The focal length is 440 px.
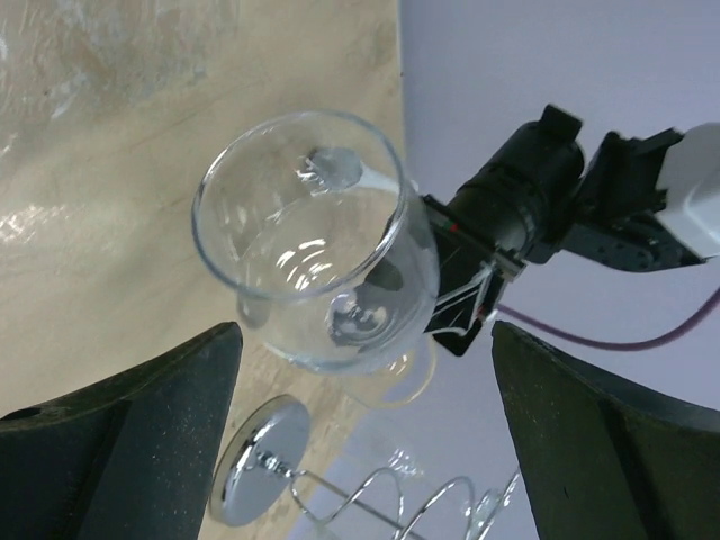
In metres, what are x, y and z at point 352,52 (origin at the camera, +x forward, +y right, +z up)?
(0.410, -0.015, 0.209)

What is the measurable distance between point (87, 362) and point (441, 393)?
657 millimetres

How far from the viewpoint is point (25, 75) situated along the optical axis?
0.201 m

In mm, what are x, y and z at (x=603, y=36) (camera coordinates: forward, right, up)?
(429, 230, 236)

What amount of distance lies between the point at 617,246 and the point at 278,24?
0.927 feet

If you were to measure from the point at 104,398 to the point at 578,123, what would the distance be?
311 millimetres

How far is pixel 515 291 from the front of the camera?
0.741 m

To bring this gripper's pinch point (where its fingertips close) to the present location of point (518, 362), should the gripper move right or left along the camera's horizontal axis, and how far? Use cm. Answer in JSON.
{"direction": "right", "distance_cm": 4.1}

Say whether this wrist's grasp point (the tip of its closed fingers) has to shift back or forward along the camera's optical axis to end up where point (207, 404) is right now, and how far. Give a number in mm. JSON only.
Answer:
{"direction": "back", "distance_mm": 29}

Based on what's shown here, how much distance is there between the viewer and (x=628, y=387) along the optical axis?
0.086m

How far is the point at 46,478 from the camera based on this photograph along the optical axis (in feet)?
0.207

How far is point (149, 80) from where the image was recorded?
0.252 metres

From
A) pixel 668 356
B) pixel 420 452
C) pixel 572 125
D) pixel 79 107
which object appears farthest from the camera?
pixel 420 452

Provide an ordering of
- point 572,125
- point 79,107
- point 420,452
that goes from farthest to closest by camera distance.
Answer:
point 420,452
point 572,125
point 79,107

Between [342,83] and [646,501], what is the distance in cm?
41.6

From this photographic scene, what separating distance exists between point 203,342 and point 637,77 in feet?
1.629

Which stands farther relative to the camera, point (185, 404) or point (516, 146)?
point (516, 146)

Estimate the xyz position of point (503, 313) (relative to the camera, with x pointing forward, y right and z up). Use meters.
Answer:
(0.788, 0.239, -0.065)

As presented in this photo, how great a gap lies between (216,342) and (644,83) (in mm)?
495

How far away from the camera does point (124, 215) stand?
265 millimetres

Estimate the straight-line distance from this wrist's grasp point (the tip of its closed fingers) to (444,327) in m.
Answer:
0.144

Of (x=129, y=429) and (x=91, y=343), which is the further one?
(x=91, y=343)

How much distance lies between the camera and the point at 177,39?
25.8 cm

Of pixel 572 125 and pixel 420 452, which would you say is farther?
pixel 420 452

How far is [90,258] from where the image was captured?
256 mm

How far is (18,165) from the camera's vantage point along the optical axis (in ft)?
0.688

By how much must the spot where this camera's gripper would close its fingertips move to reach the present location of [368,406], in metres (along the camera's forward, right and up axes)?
(0.645, 0.000, -0.215)
